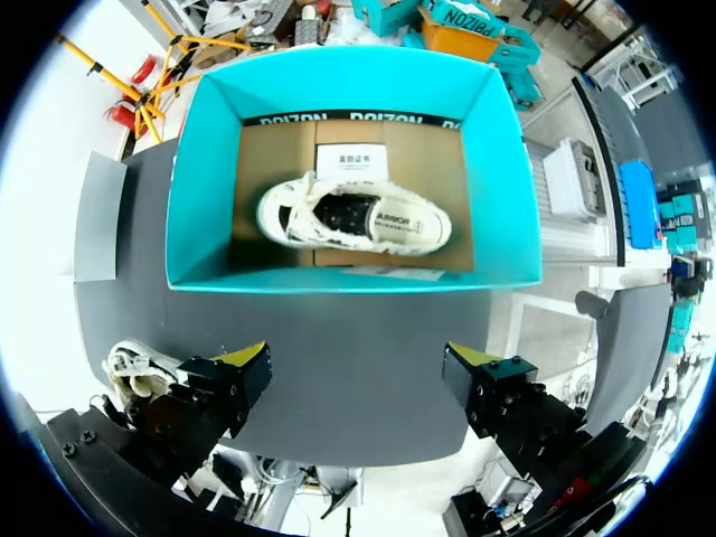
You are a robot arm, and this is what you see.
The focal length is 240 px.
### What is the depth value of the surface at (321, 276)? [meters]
0.259m

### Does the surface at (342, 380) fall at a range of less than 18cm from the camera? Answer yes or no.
no

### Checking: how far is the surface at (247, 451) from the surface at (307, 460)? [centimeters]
13.5cm

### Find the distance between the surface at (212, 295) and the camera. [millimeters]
347mm

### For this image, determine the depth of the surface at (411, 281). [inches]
8.8in

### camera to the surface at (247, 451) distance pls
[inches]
13.8in

